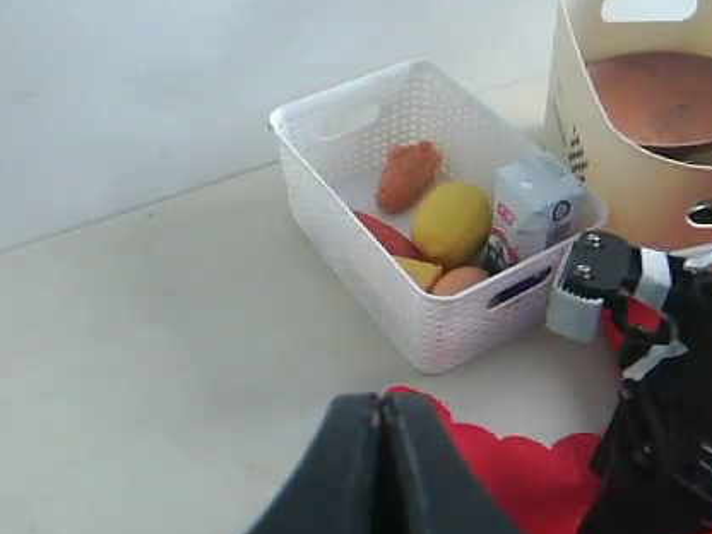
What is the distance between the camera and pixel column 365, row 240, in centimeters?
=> 53.0 centimeters
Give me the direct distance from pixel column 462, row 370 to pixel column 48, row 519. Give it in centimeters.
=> 26.4 centimeters
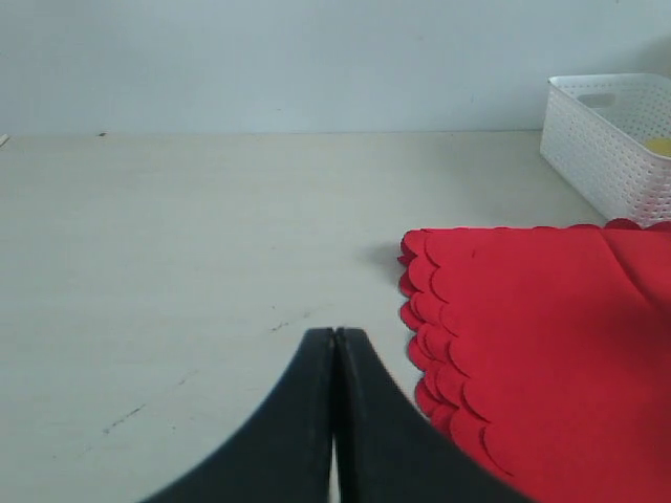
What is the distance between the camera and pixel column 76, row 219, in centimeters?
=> 51.1 centimeters
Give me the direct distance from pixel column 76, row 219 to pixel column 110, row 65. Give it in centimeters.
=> 21.6 centimeters
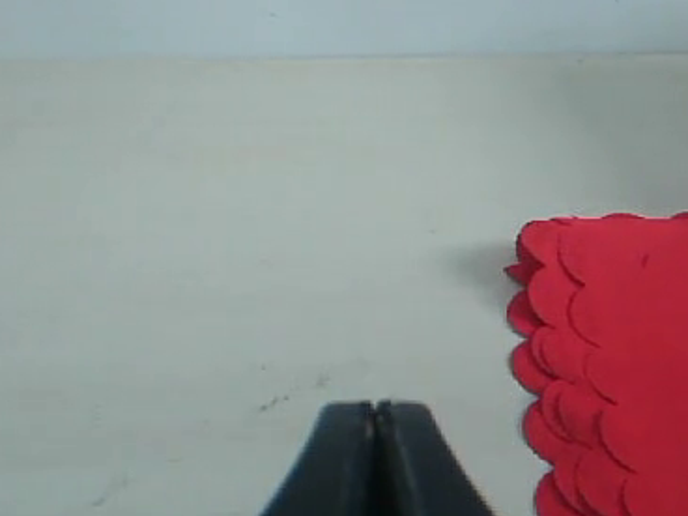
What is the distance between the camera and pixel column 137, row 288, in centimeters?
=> 46.1 centimeters
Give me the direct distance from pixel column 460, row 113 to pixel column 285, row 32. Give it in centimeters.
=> 15.1 centimeters
